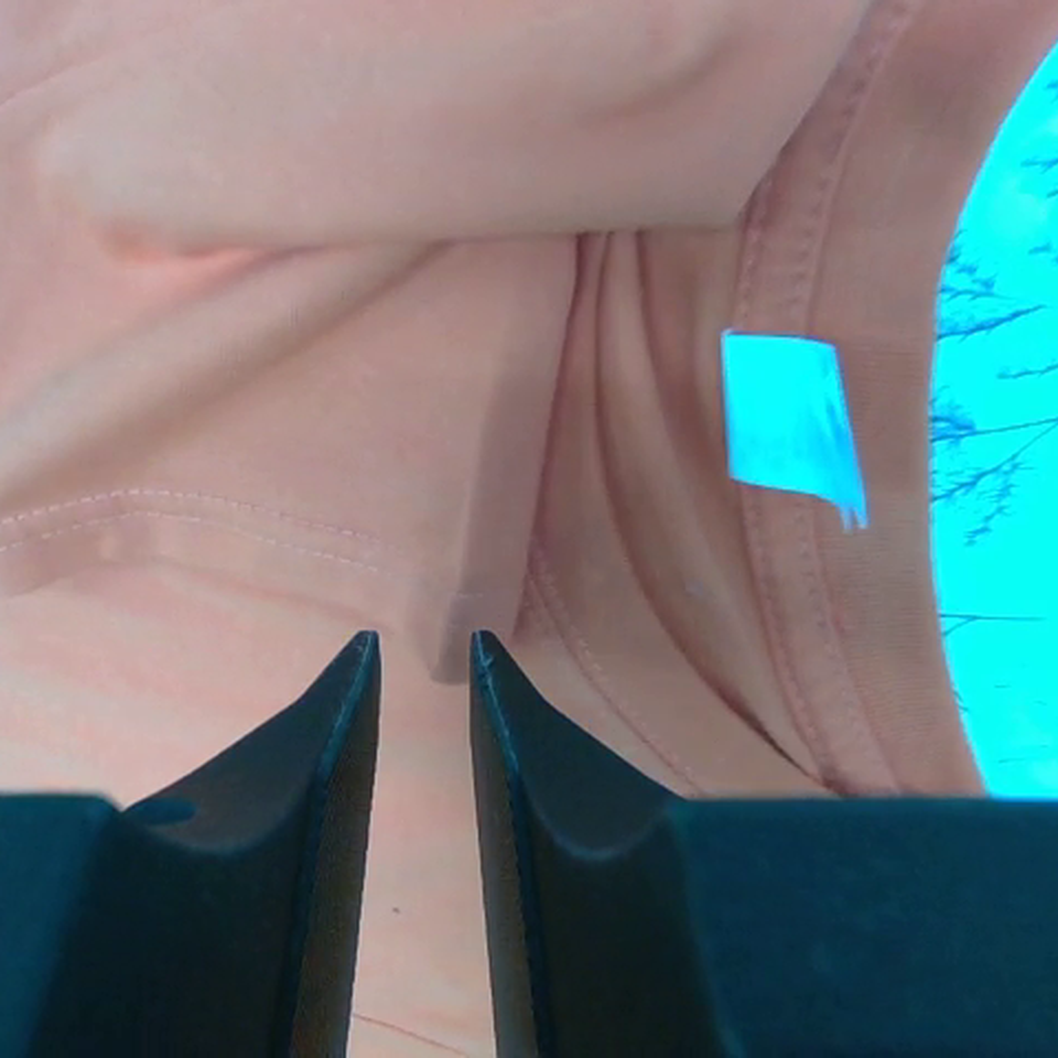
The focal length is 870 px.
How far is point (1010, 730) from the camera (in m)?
0.152
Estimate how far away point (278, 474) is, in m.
0.181
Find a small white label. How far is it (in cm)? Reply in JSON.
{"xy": [785, 397], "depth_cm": 13.6}
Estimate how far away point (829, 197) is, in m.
0.130
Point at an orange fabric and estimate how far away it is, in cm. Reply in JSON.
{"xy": [201, 325], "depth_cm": 16.3}
